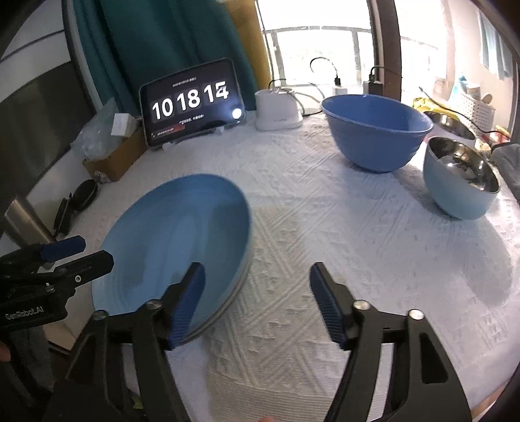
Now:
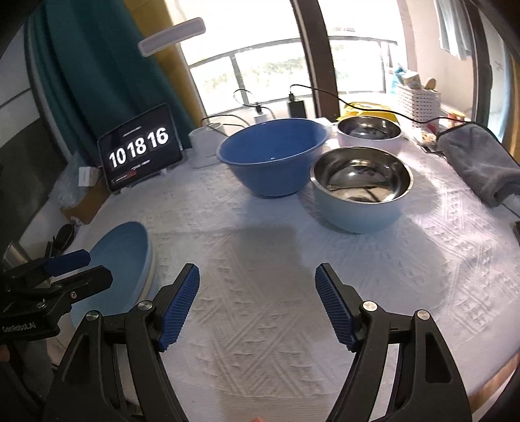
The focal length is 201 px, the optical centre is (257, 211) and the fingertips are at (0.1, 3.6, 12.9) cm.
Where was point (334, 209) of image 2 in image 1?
[453, 192]
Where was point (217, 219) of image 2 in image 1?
[313, 185]
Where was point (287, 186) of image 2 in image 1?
[389, 163]
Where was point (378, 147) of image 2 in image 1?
[468, 146]
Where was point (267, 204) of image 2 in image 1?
[364, 177]
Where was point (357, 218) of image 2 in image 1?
[468, 203]
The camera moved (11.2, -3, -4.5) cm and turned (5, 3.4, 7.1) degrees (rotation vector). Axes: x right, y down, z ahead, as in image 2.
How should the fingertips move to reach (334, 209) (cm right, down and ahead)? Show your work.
Match in image 1: (453, 192)
Lens distortion: too large to triangulate
Depth by eye ≈ 18.6 cm
Right of the camera ≈ 7.5 cm
Down from the camera ≈ -0.2 cm
From the fingertips = (right, down, depth) − fingertips = (7.5, -0.2, 18.6) − (0.1, 3.6, 12.9) = (7.4, -3.8, 5.7) cm
Between the fingers? no
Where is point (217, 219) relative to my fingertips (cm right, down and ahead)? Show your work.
Match in image 1: (313, 185)
Lens distortion: small
With the camera's turn undone = (313, 185) rotated by (-5, -3.4, -7.1) degrees = (297, 197)
Shift in x = 297 − 217 = 80 px
Pixels from centre = 297 − 257 = 40 px
Depth = (focal length × move right − pixels from centre × move ahead) ÷ shift = (201 × 11.2 − 40 × (-4.5)) ÷ 80 = (2251.2 − (-180)) ÷ 80 = 2431.2 ÷ 80 = 30.4 cm
Right of the camera = (x − centre x) × depth ÷ focal length = (217 − 257) × 30.4 ÷ 201 = -6.0 cm
Down from the camera = (y − centre y) × depth ÷ focal length = (219 − 211) × 30.4 ÷ 201 = 1.2 cm
From the fingertips = (right, down, depth) − fingertips = (-6.0, 1.2, 30.4) − (0.1, 3.6, 12.9) = (-6.1, -2.4, 17.5) cm
Between the fingers? no
